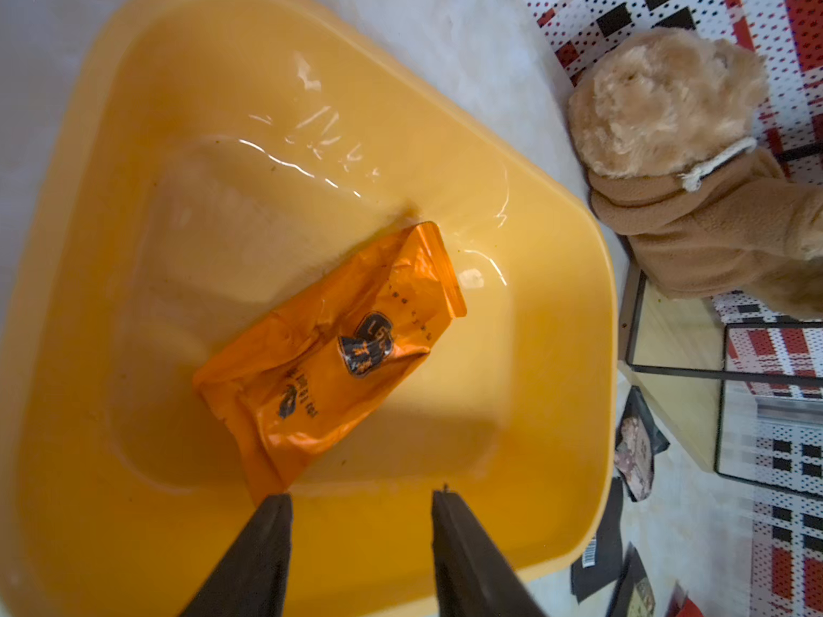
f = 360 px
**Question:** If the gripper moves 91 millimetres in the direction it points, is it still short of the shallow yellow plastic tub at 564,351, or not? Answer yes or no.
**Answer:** yes

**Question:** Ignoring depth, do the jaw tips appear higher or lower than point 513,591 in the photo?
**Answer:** higher

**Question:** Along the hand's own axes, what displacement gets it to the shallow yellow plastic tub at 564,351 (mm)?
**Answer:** 124 millimetres right, then 33 millimetres down, then 122 millimetres forward

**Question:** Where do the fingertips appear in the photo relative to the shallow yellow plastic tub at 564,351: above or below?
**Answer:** below

